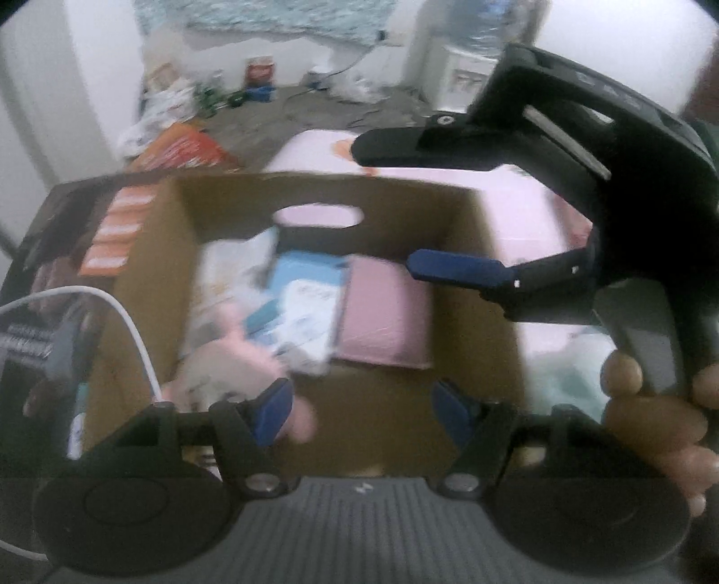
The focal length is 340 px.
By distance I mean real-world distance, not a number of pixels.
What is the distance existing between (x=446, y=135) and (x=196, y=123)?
4.978 ft

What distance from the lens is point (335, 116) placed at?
126.5 centimetres

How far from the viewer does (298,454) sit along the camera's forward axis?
26.2 cm

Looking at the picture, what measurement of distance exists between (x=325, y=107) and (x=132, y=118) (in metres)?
0.877

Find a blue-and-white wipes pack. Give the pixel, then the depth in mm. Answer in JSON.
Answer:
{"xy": [306, 310], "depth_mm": 297}

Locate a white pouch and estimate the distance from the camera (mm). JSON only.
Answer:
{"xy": [234, 270], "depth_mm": 281}

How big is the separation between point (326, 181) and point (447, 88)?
4.764ft

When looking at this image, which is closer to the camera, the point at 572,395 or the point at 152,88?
the point at 572,395

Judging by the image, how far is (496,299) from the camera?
0.179m

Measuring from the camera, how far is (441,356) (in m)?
0.311

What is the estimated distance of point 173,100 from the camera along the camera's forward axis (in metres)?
1.063

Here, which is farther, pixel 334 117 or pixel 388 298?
pixel 334 117

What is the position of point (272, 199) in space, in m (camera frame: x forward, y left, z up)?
(0.278, 0.080, 0.098)

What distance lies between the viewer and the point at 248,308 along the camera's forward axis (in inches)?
10.55

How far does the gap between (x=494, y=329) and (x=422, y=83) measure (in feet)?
5.509

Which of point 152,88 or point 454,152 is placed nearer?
point 454,152

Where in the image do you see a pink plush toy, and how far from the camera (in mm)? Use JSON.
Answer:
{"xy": [229, 373], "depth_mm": 215}

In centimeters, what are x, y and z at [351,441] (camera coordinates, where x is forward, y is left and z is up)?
(27.4, 1.0, -11.3)

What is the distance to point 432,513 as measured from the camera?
52mm

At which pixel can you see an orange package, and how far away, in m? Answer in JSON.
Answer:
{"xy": [189, 148], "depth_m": 0.960}

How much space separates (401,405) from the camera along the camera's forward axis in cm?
29.3

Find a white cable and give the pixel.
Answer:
[135,334]

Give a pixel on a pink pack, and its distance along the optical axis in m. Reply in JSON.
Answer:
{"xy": [387, 310], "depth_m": 0.303}
